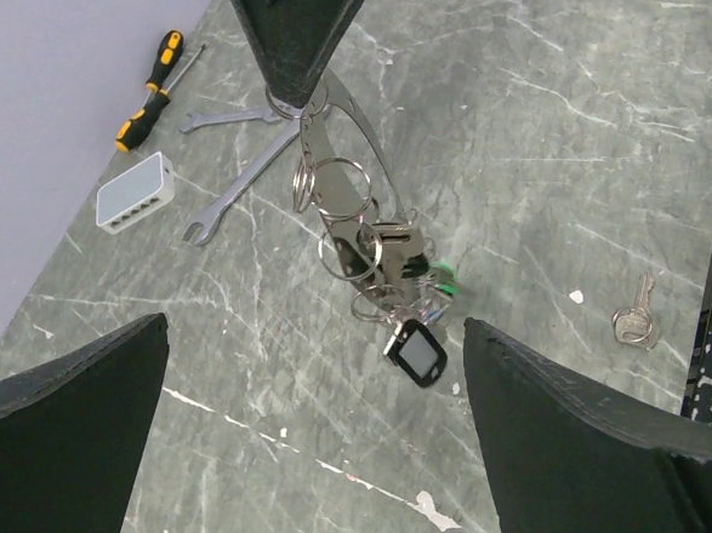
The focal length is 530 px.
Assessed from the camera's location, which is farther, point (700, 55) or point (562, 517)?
point (700, 55)

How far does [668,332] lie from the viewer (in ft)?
1.108

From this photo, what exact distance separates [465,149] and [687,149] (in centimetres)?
16.8

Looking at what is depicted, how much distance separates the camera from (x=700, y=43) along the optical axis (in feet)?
1.390

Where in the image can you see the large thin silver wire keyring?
(368, 198)

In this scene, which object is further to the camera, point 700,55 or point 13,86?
point 13,86

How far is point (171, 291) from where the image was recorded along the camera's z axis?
547mm

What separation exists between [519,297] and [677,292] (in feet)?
0.324

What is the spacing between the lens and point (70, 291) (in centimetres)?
62.2

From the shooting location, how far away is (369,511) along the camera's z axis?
0.362 m

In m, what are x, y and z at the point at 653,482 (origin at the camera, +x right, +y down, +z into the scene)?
(0.035, 0.025, 0.062)

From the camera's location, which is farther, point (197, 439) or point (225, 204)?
point (225, 204)

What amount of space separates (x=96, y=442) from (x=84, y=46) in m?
0.719

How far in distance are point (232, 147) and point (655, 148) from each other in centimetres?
43.4

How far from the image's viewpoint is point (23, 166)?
0.631 meters

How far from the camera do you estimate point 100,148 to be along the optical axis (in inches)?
27.99

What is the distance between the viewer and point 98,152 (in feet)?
2.328

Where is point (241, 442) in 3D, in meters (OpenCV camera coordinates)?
(-0.094, 0.145, 0.428)

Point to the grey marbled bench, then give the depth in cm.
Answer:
(551, 116), 45.0 cm
